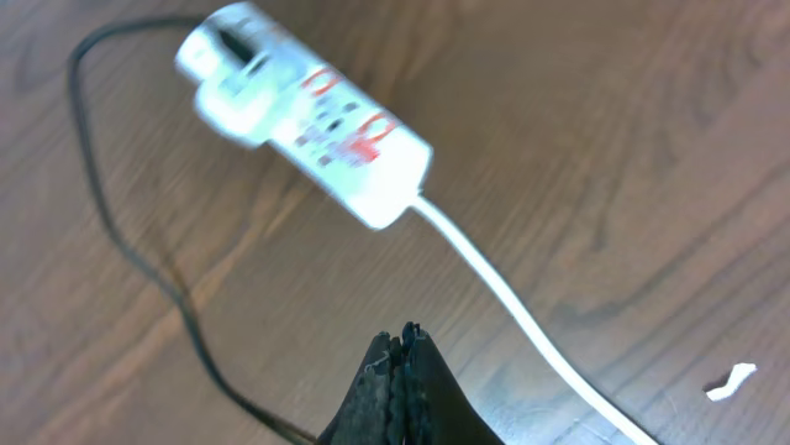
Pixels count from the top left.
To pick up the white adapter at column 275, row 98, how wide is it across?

7.0 centimeters

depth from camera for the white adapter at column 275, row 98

25.6 centimeters

